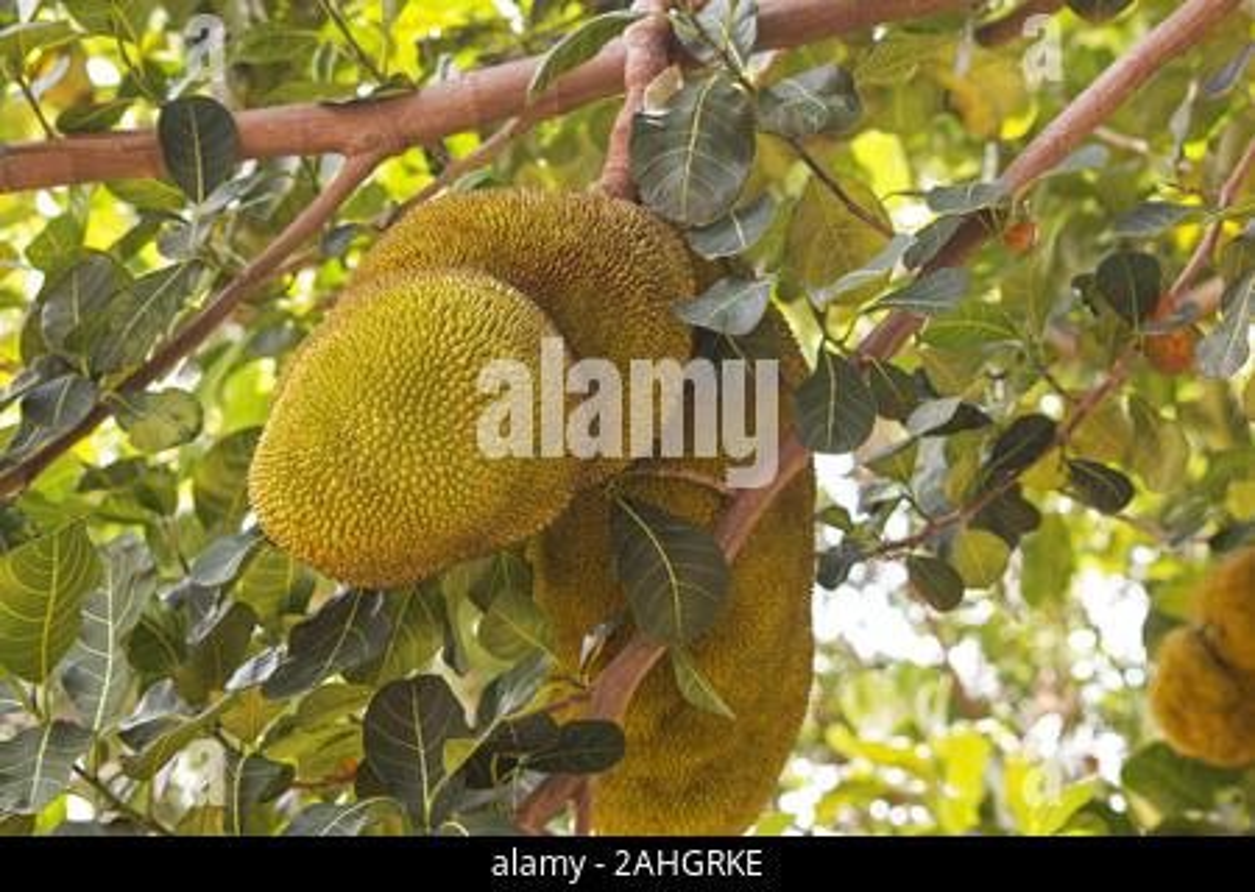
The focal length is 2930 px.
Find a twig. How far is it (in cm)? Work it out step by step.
Location: (121, 804)
Endpoints: (76, 770), (174, 834)
Apparent size = √((174 − 76)² + (834 − 770)²) = 117 px
Actual size ≈ 8.6 cm
Distance = focal length × actual size ÷ apparent size = 2930 × 8.6 ÷ 117 = 215.4 cm
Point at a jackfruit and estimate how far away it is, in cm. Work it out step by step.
Location: (732, 653)
Endpoints: (704, 832), (771, 324)
Apparent size = √((771 − 704)² + (832 − 324)²) = 512 px
Actual size ≈ 39.9 cm
Distance = focal length × actual size ÷ apparent size = 2930 × 39.9 ÷ 512 = 228.3 cm
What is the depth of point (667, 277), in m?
2.181
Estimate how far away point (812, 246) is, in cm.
247.9
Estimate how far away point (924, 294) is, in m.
2.206
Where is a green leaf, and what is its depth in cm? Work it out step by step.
Location: (110, 634)
Endpoints: (87, 728), (132, 536)
Apparent size = √((132 − 87)² + (728 − 536)²) = 197 px
Actual size ≈ 14.9 cm
Distance = focal length × actual size ÷ apparent size = 2930 × 14.9 ÷ 197 = 221.6 cm
